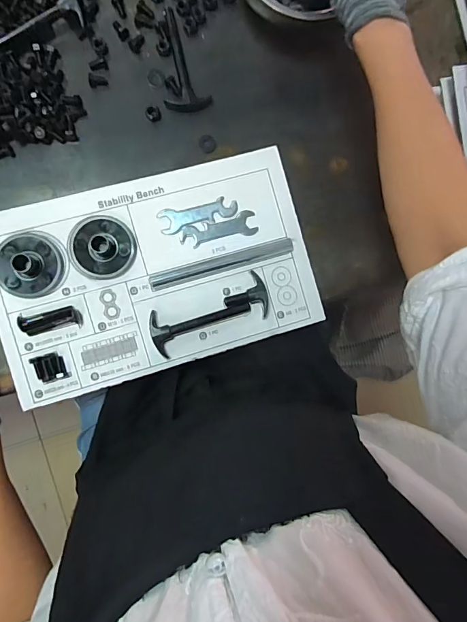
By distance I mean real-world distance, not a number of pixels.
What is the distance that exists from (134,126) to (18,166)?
142 millimetres

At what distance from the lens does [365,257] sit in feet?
1.701

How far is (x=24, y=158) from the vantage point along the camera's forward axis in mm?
464

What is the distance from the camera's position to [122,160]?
1.576ft

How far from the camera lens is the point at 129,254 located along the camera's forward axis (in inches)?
18.63

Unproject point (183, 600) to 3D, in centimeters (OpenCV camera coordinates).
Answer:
(-2.8, 16.1, 22.3)

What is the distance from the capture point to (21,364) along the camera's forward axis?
45.5cm

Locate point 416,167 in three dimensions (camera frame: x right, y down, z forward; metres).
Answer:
(0.168, -0.132, 0.369)

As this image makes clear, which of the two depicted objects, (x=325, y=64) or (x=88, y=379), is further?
(x=325, y=64)

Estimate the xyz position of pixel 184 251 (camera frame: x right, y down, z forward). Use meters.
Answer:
(-0.059, -0.072, 0.485)

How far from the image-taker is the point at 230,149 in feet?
1.623

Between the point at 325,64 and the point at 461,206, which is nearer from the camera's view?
the point at 461,206

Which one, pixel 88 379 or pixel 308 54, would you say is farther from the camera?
pixel 308 54

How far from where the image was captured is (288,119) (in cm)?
50.4

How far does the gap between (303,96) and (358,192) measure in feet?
0.458

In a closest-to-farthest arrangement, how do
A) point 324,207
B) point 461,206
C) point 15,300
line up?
point 461,206
point 15,300
point 324,207

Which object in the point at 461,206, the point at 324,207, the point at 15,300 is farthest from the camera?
the point at 324,207

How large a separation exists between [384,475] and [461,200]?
25.1 centimetres

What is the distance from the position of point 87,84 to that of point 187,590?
51.2 centimetres

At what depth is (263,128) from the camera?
1.634 feet

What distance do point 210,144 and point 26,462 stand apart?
1024 millimetres

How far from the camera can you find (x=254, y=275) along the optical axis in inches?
19.23

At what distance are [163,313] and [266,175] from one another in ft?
0.696
